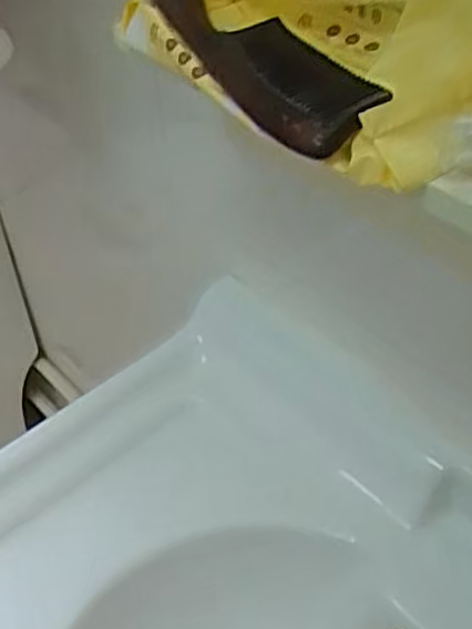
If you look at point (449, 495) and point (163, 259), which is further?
point (163, 259)

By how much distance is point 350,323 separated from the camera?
60.2cm

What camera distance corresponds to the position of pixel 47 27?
3.876ft

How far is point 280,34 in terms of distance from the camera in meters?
0.39

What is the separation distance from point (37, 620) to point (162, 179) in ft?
2.93

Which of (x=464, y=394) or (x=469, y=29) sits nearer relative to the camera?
(x=469, y=29)

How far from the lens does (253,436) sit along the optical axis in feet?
1.99

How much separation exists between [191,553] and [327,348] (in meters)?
0.20

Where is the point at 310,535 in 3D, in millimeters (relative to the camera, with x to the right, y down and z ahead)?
(58, 172, 559)

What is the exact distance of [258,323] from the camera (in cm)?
64.6

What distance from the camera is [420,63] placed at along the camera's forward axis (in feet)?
1.14

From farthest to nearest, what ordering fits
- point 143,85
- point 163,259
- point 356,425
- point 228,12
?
point 163,259 → point 143,85 → point 356,425 → point 228,12

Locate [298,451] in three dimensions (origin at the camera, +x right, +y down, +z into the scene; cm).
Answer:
(5.1, 11.3, 59.4)

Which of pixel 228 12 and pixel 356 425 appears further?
pixel 356 425

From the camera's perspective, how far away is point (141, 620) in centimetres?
52.8

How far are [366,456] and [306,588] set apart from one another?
4.40 inches

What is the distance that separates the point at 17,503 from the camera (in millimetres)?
568

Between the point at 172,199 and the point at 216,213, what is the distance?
8.1cm

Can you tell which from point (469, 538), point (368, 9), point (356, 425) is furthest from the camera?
point (356, 425)

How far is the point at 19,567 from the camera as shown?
53.4cm

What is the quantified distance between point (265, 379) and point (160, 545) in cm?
16.6

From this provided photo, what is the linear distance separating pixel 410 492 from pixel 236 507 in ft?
0.45

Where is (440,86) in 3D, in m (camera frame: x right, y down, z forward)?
(0.092, -0.102, 0.341)
